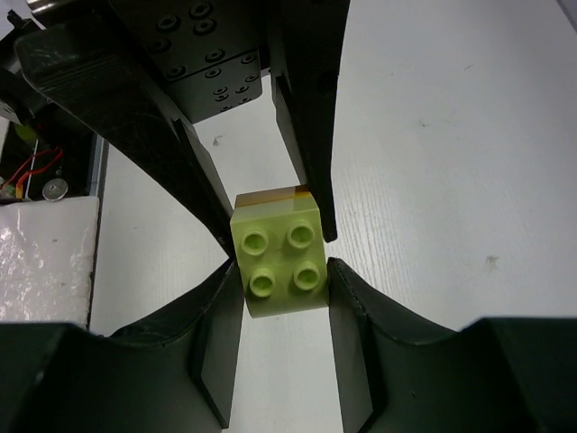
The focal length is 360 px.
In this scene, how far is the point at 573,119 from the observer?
0.473 m

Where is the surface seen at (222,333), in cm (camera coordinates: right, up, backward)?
(-1.7, -3.2, -9.7)

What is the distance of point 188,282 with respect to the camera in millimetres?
382

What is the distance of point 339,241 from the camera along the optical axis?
402 millimetres

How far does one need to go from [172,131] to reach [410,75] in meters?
0.481

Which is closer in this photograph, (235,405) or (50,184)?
(235,405)

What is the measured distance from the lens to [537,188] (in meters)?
0.431

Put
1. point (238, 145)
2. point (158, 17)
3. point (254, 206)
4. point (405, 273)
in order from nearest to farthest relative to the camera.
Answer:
point (158, 17), point (254, 206), point (405, 273), point (238, 145)

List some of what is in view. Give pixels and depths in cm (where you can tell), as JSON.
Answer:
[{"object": "lime green brick", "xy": [279, 257], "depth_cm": 12.7}, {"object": "orange brick", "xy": [270, 193]}]

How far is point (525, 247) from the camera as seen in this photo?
1.309 ft

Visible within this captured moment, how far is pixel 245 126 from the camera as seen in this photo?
46.6 centimetres

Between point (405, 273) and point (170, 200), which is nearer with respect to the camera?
point (405, 273)

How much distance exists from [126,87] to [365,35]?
1.745 ft

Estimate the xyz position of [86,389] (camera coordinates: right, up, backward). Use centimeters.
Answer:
(-2.3, -2.0, -4.1)

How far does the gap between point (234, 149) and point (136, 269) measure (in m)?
0.185

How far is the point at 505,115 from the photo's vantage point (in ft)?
1.563

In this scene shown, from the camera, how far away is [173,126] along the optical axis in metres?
0.114

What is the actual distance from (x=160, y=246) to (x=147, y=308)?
0.223 feet
